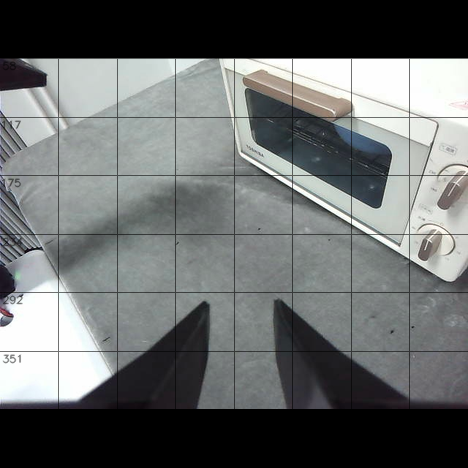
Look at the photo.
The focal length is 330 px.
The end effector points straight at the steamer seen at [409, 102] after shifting 13.9 cm right and 7.3 cm up.
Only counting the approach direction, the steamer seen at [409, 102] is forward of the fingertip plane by 18.9 cm.
